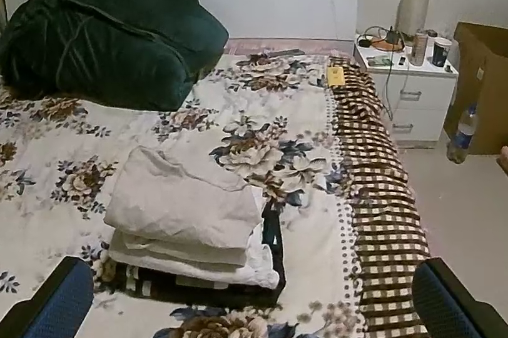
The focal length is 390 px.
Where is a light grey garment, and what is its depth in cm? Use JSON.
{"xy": [168, 198], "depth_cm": 67.9}
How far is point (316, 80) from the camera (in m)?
1.53
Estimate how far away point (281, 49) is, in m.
1.78
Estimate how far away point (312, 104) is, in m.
1.38
